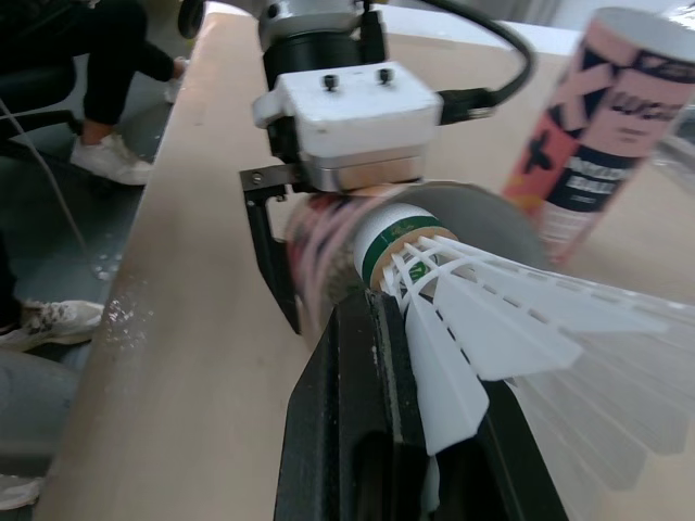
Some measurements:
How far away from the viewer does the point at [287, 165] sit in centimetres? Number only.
20

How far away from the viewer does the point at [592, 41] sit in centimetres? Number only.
22

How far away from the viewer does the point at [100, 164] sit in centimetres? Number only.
132

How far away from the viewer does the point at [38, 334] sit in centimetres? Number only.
103

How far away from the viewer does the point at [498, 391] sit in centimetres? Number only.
6

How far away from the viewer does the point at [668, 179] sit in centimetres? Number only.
42

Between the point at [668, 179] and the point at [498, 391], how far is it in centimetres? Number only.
48

